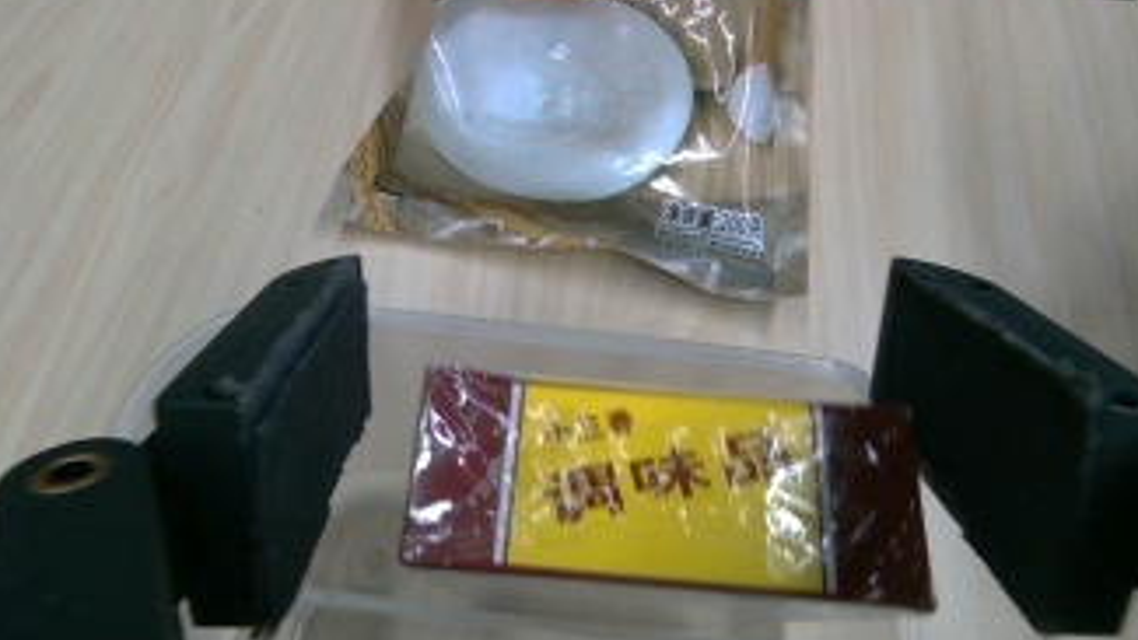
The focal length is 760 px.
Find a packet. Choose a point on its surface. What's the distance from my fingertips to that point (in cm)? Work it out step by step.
Where the fingertips would meet: at (621, 309), depth: about 11.4 cm
Packet: at (590, 127), depth: about 23.8 cm
Ahead = object depth - fingertip depth = 23.8 - 11.4 = 12.4 cm
Right of the fingertips: about 0.1 cm
Down from the fingertips: about -4.9 cm
Total distance = sqrt(ahead^2 + right^2 + down^2) = sqrt(12.4^2 + 0.1^2 + (-4.9)^2) = 13.3 cm
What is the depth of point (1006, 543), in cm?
7.7
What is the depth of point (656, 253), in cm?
23.7
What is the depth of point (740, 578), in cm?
8.4
